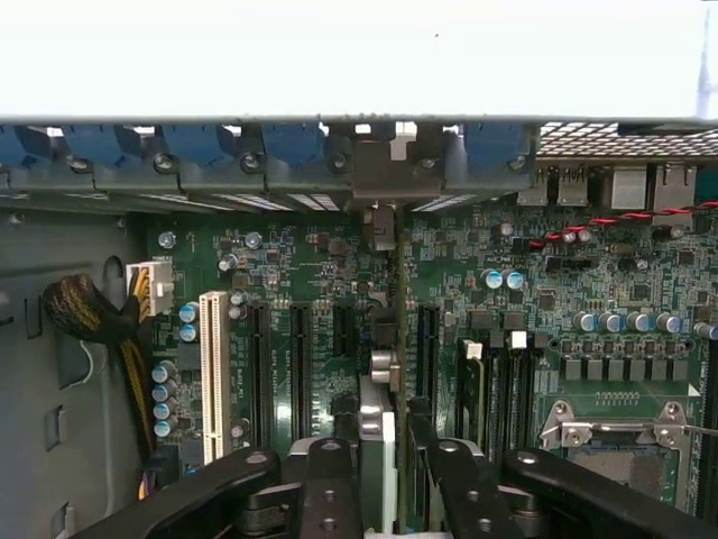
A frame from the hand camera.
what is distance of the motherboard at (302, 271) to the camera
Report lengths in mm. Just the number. 212
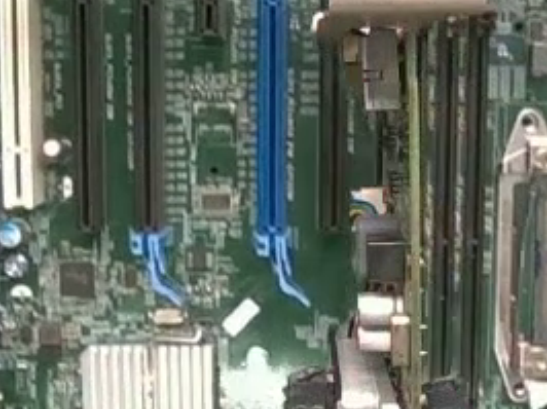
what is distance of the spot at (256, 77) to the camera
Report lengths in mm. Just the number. 265
